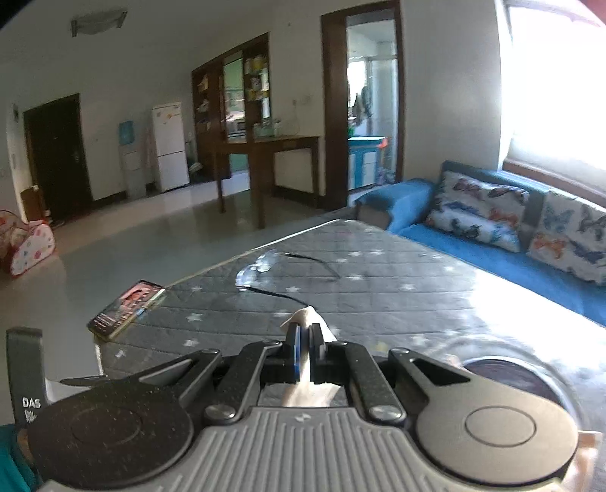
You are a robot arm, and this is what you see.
(1) Would you say the spot at pixel x=81, y=276 is behind the spot at pixel x=180, y=348, depth-wise, from the camera's view? Answer in JSON.
Solution: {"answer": true}
(2) between the spot at pixel x=399, y=64 and the spot at pixel x=339, y=206 which is further from camera
Answer in JSON.
Solution: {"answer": "spot at pixel x=339, y=206"}
(3) What's the z-distance of the spot at pixel x=364, y=139 from the camera, in m? Answer in JSON.
Solution: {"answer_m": 3.2}
(4) the depth at the spot at pixel x=464, y=103, in m? Answer in JSON.
Solution: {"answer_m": 1.5}
(5) Between the spot at pixel x=81, y=276 and the spot at pixel x=339, y=206, how far is it, in m? Answer in JSON.
Solution: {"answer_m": 2.7}
